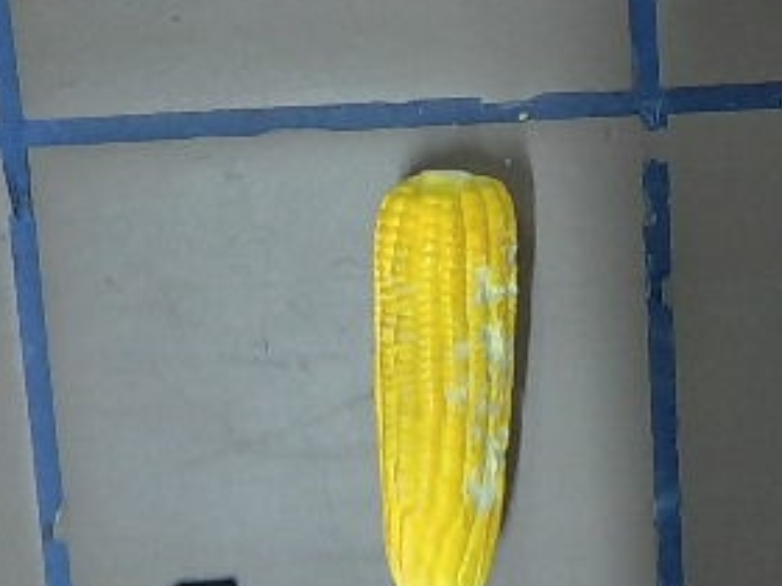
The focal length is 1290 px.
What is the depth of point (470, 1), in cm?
47.3
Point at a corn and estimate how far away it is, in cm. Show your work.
Position in the image: (448, 241)
Endpoints: (378, 418), (509, 418)
Size in pixels = 509 − 378 = 131 px
Real size ≈ 4.7 cm
Depth = focal length × real size / size in pixels = 1290 × 4.7 / 131 = 46.3 cm
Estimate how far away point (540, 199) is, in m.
0.484
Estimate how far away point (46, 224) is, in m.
0.486
